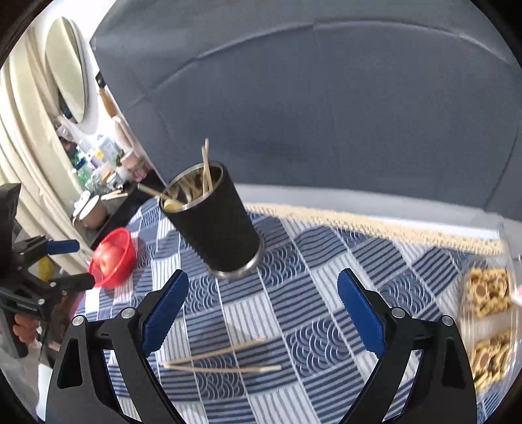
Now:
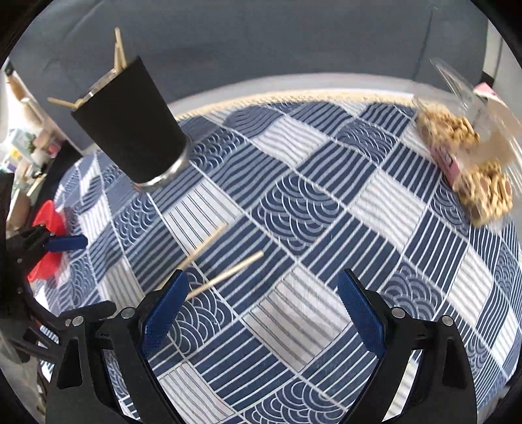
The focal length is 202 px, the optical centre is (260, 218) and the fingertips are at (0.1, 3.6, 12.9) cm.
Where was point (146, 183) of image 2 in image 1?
[217, 272]
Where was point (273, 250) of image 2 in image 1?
[287, 368]
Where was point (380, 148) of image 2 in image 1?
[413, 307]
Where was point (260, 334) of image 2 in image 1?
[255, 411]
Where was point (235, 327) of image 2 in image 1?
[242, 400]
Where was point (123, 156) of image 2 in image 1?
[203, 249]
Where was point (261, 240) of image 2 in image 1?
[283, 359]
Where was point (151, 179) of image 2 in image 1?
[222, 270]
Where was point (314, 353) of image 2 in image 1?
out of view
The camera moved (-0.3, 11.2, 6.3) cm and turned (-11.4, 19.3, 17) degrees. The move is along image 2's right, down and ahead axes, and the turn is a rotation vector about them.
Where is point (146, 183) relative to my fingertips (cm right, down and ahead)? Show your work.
Match in image 1: (217, 272)
Lens distortion: too large to triangulate
Depth ≈ 24.4 cm
Right of the camera ≈ -15.7 cm
Down from the camera ≈ -4.8 cm
From the fingertips = (right, down, depth) − fingertips = (-15.7, -4.8, 24.4) − (0.1, 3.6, 12.9) = (-15.8, -8.4, 11.5) cm
Would closing now pinch that exact spot? no
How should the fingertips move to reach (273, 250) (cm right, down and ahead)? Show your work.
Match in image 1: (287, 368)
Lens distortion: too large to triangulate
Depth ≈ 18.4 cm
Right of the camera = (x − centre x) × depth ÷ focal length = (273 − 260) × 18.4 ÷ 202 = 1.2 cm
Down from the camera = (y − centre y) × depth ÷ focal length = (250 − 218) × 18.4 ÷ 202 = 2.9 cm
From the fingertips = (right, down, depth) − fingertips = (1.2, 2.9, 18.4) − (0.1, 3.6, 12.9) = (1.1, -0.7, 5.5) cm
Would closing now pinch that exact spot? no
